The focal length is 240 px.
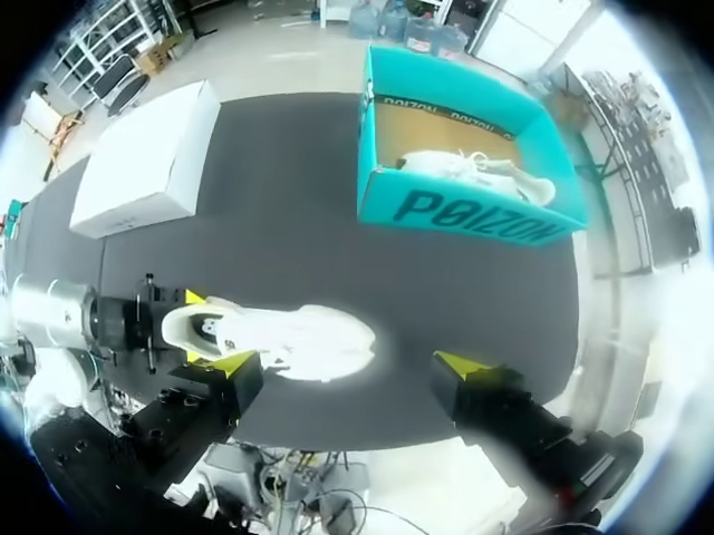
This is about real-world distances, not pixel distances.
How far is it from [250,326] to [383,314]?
0.198 m

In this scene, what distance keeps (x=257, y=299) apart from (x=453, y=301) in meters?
0.320

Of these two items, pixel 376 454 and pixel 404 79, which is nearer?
pixel 404 79

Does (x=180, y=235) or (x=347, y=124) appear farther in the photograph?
(x=347, y=124)

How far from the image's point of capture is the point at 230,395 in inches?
2.84

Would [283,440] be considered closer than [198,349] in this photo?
No

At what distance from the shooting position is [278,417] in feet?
1.062

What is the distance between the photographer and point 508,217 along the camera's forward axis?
11.11 inches

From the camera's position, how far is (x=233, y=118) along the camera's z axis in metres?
0.389

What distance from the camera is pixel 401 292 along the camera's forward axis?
36.4cm

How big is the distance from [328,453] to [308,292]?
98.4 cm

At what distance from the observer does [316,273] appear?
0.359 metres

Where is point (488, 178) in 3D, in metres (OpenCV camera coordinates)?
(0.213, -0.142, 0.298)

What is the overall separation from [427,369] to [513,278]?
24.6cm

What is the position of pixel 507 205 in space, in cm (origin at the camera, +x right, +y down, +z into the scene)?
(20.3, -8.4, 24.7)

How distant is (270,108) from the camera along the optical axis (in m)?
0.396

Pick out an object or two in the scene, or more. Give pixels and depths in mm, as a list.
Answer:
- shoe (290, 336): 260 mm
- teal shoebox (469, 211): 286 mm

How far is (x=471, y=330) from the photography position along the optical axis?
363 mm
